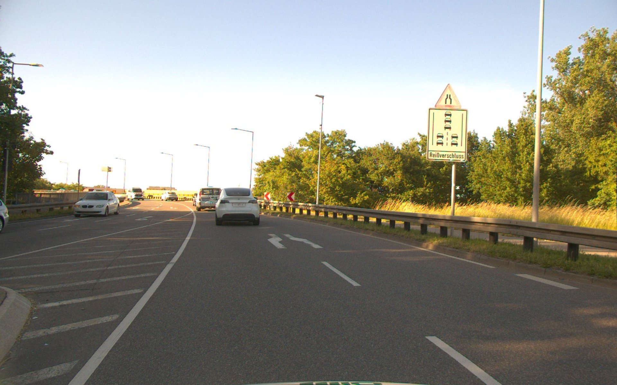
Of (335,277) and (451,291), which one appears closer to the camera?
(451,291)

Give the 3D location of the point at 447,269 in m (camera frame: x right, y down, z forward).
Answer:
(2.62, 1.51, 10.19)

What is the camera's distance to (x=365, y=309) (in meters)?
6.73

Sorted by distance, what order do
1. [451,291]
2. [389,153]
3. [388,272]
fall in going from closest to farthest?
[451,291]
[388,272]
[389,153]

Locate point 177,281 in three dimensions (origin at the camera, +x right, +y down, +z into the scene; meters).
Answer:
(-2.29, 1.48, 8.75)

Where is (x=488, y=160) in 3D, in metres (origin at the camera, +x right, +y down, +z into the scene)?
(20.61, -3.26, 60.97)

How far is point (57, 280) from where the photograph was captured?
876 cm

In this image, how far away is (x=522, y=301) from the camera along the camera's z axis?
723cm

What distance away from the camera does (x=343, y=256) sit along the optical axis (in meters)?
12.4

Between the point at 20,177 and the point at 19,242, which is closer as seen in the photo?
the point at 19,242

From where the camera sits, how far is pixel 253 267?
34.6 ft

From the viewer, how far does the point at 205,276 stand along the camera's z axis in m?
9.35

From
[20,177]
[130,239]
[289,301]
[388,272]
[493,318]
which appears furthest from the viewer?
[20,177]

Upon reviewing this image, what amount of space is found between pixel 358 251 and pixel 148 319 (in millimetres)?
7830

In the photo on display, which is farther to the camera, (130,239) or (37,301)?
(130,239)

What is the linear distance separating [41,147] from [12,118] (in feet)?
30.7

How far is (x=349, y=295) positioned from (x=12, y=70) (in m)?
25.9

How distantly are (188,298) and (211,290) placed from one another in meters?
0.59

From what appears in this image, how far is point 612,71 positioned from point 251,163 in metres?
44.6

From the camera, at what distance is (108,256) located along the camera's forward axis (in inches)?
476

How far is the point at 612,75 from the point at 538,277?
68.3 m

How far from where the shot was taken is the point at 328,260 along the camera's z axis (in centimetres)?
1149

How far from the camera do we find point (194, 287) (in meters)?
8.31
